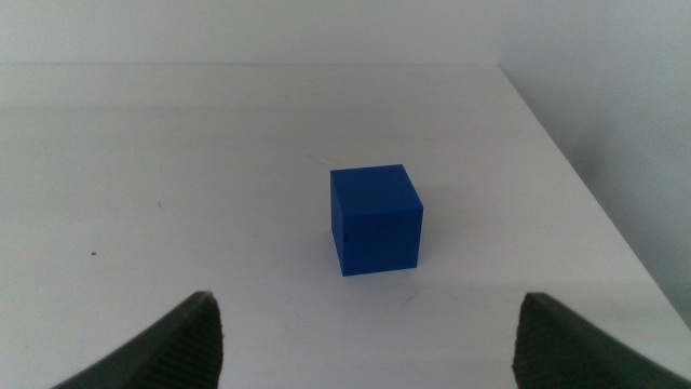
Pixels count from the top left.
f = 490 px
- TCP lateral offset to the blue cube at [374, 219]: Right: 1 centimeter
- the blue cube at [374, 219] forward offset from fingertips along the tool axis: 17 centimeters
